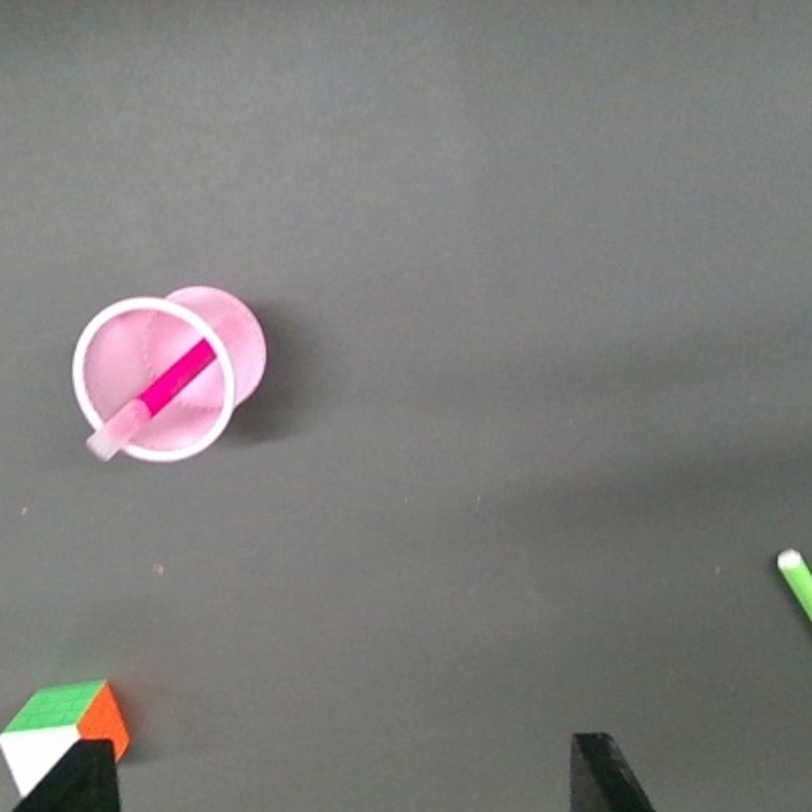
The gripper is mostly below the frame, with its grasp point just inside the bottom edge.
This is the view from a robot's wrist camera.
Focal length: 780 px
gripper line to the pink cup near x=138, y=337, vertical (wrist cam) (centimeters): up by 13.0
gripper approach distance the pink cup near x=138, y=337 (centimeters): 33.5
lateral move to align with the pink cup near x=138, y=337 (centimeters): left by 15.2
